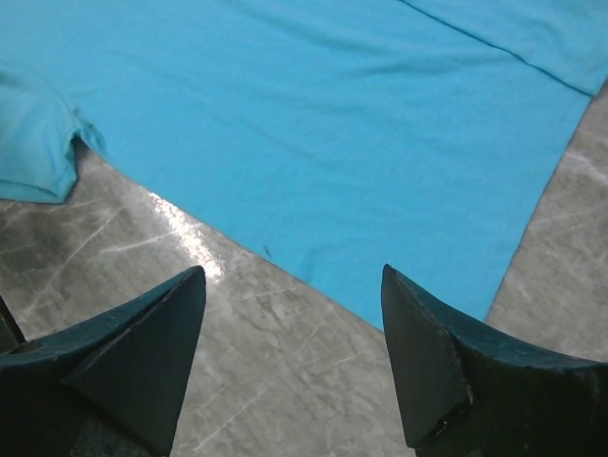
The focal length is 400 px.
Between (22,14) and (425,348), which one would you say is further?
(22,14)

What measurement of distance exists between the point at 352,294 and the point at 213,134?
0.189m

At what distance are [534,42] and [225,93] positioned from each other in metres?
0.270

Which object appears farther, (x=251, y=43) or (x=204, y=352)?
(x=251, y=43)

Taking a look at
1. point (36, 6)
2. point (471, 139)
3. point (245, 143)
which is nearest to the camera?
point (471, 139)

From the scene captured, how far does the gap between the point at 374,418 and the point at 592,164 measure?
0.886ft

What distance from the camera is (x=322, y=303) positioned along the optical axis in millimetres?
335

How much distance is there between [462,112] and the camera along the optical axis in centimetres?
33.6

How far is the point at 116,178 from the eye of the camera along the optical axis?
14.67 inches

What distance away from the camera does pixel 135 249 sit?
362mm

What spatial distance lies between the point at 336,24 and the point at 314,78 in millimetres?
53

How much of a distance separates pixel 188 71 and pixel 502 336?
0.368 metres

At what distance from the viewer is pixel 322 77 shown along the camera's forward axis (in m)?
0.355

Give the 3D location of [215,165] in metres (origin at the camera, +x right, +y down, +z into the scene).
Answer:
(-0.080, -0.056, 0.361)

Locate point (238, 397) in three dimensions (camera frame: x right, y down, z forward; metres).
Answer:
(-0.055, 0.142, 0.335)

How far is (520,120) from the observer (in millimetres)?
329

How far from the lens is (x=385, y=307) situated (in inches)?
5.49

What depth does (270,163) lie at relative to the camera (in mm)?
354

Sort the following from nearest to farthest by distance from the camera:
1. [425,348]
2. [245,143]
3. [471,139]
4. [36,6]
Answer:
[425,348] → [471,139] → [245,143] → [36,6]

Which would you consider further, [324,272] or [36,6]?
[36,6]

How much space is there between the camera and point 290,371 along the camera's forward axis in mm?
332

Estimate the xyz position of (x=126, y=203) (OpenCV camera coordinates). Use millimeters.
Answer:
(-163, -23, 368)

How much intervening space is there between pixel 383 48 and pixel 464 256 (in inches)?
7.58
